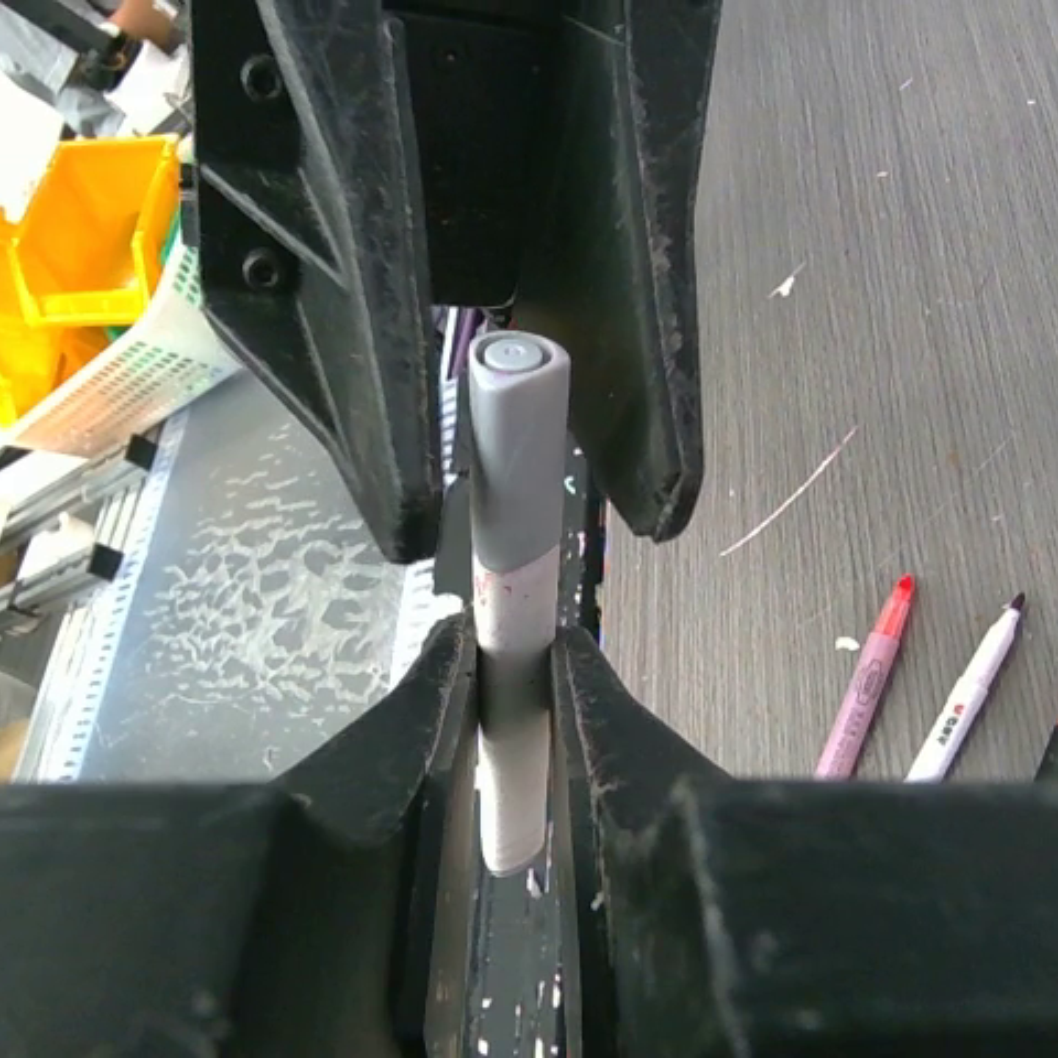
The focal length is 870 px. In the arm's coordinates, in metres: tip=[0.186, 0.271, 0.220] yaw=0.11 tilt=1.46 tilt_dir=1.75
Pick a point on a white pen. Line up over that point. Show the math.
White pen: at (968, 695)
Spot straight below the gripper: (870, 857)
Error right in the picture ≈ 0.045 m
Error up in the picture ≈ 0.045 m
Picture right, in the arm's axes = (cos(yaw), sin(yaw)) = (cos(0.11), sin(0.11)) = (0.994, 0.110)
Picture up, in the arm's axes = (-sin(yaw), cos(yaw)) = (-0.110, 0.994)
Move = error right × picture right + error up × picture up = 0.045 × (0.994, 0.110) + 0.045 × (-0.110, 0.994) = (0.040, 0.050) m
Goal = tip + move = (0.186, 0.271) + (0.040, 0.050) = (0.226, 0.321) m
Length of the move = √(0.040² + 0.050²) = 0.064 m
Lined up already (within 0.02 m)? 0.064 ≥ 0.02, so no
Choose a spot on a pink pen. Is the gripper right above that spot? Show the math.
Pink pen: at (876, 660)
Spot straight below the gripper: (870, 857)
Error right in the picture ≈ 0.019 m
Error up in the picture ≈ 0.065 m
Picture right, in the arm's axes = (cos(yaw), sin(yaw)) = (cos(0.11), sin(0.11)) = (0.994, 0.110)
Picture up, in the arm's axes = (-sin(yaw), cos(yaw)) = (-0.110, 0.994)
Move = error right × picture right + error up × picture up = 0.019 × (0.994, 0.110) + 0.065 × (-0.110, 0.994) = (0.012, 0.067) m
Goal = tip + move = (0.186, 0.271) + (0.012, 0.067) = (0.198, 0.338) m
Length of the move = √(0.012² + 0.067²) = 0.068 m
Lined up (within 0.02 m)? 0.068 ≥ 0.02, so no
